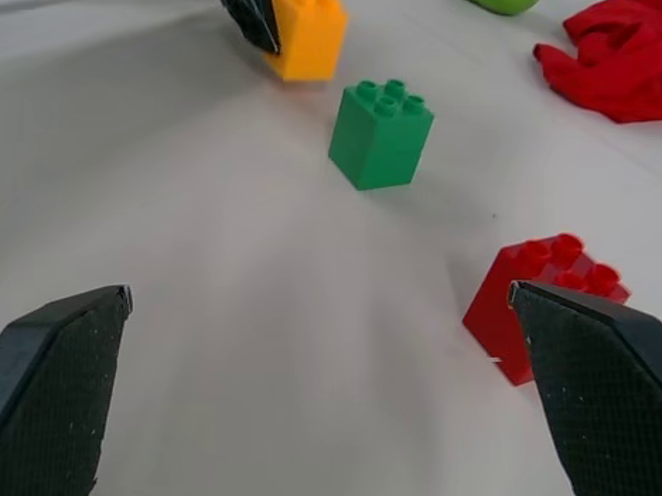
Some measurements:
**So how far away from us is the spot at column 352, row 430 in this picture?**
Estimated at 0.17 meters.

**So is the spot at column 467, row 418 further from the camera than 0.32 meters, would you say? Yes or no?**
no

**From the spot at column 120, row 47, how far is the spot at column 524, row 82?**
Best guess: 0.29 meters.

**Let me know the depth of the spot at column 287, row 133.**
0.29 meters.

**How far away from the viewer does the spot at column 524, row 82 sit?**
Its depth is about 0.43 meters.

**Need depth of the spot at column 119, row 329 from the camera.**
I'd say 0.10 meters.

